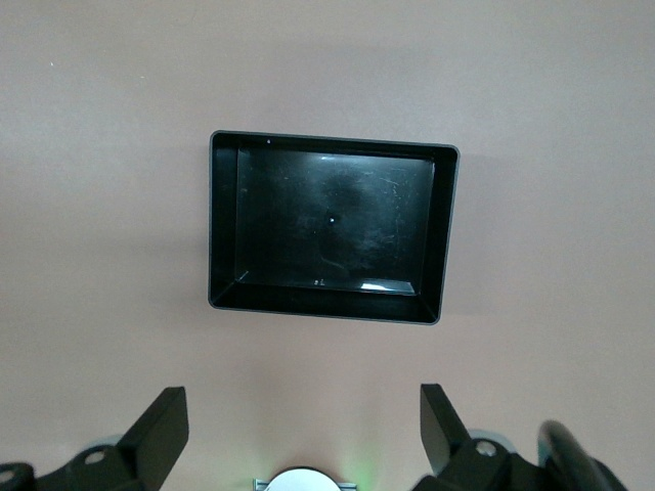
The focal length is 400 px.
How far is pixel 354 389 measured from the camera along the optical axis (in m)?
0.677

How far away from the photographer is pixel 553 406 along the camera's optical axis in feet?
2.182

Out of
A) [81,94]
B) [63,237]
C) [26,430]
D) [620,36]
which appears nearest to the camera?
[620,36]

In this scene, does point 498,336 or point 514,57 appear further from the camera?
point 498,336

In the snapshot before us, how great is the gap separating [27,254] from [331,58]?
595mm

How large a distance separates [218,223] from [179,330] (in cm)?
23.5

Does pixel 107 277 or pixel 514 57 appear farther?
pixel 107 277

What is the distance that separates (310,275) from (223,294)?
14.1 centimetres

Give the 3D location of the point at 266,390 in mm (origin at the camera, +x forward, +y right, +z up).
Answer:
(686, -110, -249)

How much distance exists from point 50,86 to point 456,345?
2.513 feet

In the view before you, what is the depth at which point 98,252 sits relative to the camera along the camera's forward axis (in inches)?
25.83

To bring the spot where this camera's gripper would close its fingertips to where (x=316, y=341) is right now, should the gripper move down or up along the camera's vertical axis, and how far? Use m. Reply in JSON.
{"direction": "down", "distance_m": 0.098}

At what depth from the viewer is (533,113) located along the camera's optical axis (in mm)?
582

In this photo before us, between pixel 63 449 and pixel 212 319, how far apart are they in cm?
39.3

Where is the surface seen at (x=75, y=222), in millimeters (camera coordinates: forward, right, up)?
(648, -421, 41)

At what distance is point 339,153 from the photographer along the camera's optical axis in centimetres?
60.4

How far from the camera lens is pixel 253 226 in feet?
2.079

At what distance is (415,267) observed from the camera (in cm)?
63.2

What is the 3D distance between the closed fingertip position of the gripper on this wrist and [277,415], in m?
0.587

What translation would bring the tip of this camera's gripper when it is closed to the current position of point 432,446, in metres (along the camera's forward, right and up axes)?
(-0.032, 0.045, -0.007)

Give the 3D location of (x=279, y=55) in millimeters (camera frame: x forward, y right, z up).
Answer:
(586, -75, 285)

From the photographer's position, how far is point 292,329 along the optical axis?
0.664m

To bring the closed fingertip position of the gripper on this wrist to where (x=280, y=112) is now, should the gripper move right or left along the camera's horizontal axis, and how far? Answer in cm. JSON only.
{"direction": "left", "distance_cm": 6.4}

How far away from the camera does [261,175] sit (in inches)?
24.34

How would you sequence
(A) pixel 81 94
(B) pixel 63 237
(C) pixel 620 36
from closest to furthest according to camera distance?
(C) pixel 620 36
(A) pixel 81 94
(B) pixel 63 237

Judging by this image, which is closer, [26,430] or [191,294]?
[191,294]

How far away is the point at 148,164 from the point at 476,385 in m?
0.648
